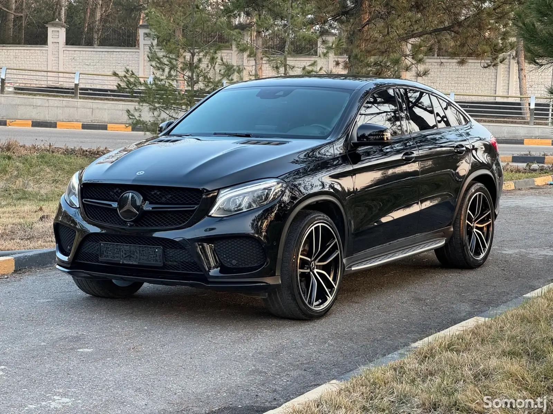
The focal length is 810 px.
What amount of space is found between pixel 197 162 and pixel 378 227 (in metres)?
1.53

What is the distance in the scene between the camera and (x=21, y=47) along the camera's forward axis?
41.3 meters

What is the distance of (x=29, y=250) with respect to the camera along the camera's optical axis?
7398 millimetres

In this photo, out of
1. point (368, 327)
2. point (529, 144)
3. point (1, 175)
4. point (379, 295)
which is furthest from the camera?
point (529, 144)

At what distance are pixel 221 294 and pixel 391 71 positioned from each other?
626 inches

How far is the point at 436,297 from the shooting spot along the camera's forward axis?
6301 mm

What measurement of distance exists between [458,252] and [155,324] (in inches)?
121

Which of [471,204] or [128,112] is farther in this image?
[128,112]

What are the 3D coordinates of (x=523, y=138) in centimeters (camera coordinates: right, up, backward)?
(860, 237, -2819)

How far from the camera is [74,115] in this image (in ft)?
99.7

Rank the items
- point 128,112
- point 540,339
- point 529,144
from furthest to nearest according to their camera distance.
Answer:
point 529,144 → point 128,112 → point 540,339

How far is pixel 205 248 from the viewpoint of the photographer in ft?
16.3

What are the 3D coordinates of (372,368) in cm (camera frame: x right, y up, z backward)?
(48, -81, -405)

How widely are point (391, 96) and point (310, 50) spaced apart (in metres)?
11.1

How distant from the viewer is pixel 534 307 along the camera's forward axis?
514 centimetres

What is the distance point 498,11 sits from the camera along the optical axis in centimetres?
2220

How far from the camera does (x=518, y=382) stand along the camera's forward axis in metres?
3.77

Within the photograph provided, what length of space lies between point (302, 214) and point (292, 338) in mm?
807

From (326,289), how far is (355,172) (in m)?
0.87

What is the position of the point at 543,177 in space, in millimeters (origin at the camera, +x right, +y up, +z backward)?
(4980, 551, -15117)

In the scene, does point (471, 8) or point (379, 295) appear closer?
point (379, 295)

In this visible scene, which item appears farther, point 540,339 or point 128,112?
point 128,112

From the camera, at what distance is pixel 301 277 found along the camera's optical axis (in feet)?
17.4
